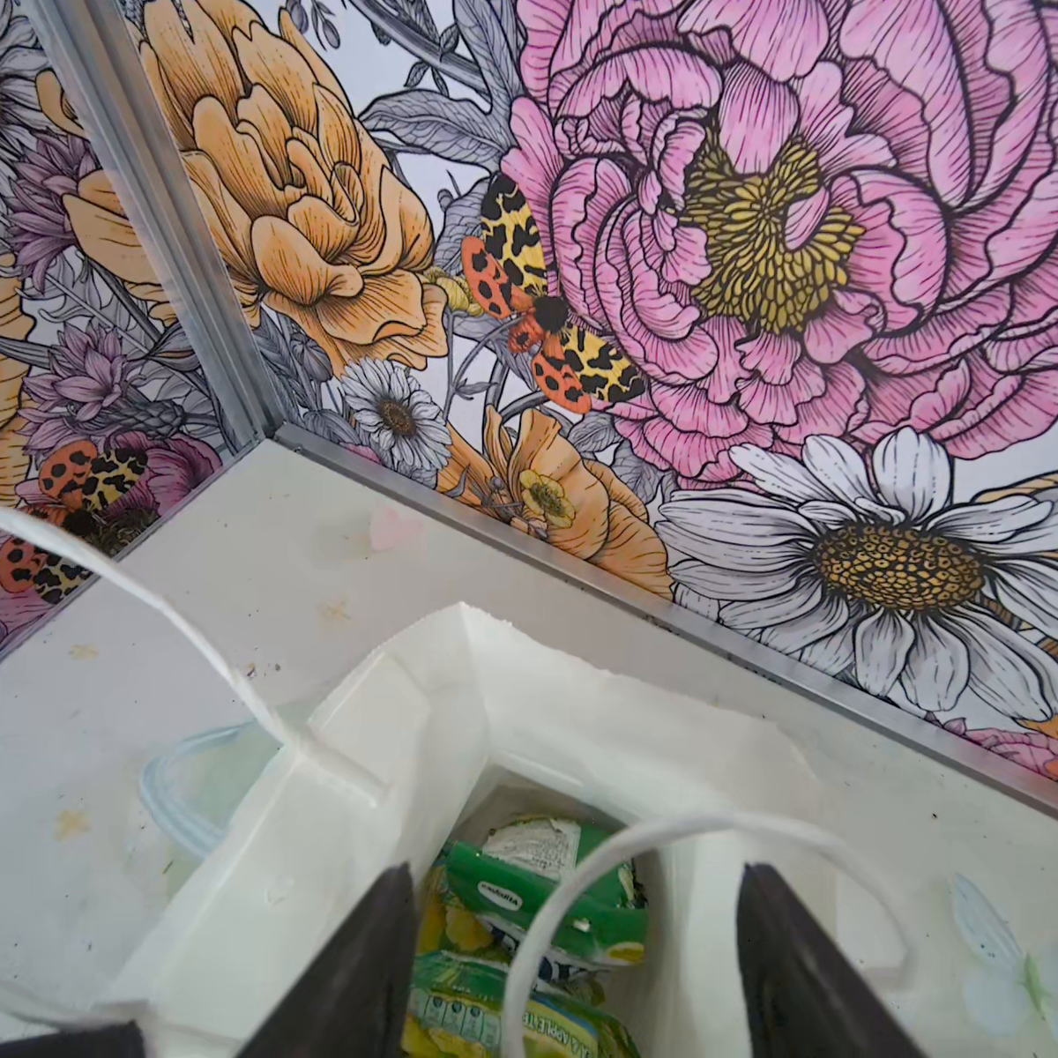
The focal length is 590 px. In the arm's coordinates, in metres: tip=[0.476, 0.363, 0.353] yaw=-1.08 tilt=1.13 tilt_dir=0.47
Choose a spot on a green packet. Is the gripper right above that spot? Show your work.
Green packet: pixel (542, 880)
Spot straight below the gripper: (547, 1002)
Offset right in the image: about -0.003 m
Offset up in the image: about 0.047 m
Image right, in the arm's axes = (cos(yaw), sin(yaw)) = (cos(-1.08), sin(-1.08)) = (0.471, -0.882)
Image up, in the arm's axes = (-sin(yaw), cos(yaw)) = (0.882, 0.471)
Move = offset right * image right + offset up * image up = -0.003 * (0.471, -0.882) + 0.047 * (0.882, 0.471) = (0.040, 0.025) m
New position = tip + move = (0.476, 0.363) + (0.040, 0.025) = (0.516, 0.388) m
Distance to move = sqrt(0.040^2 + 0.025^2) = 0.047 m
Lined up (within 0.02 m)? 0.047 >= 0.02, so no
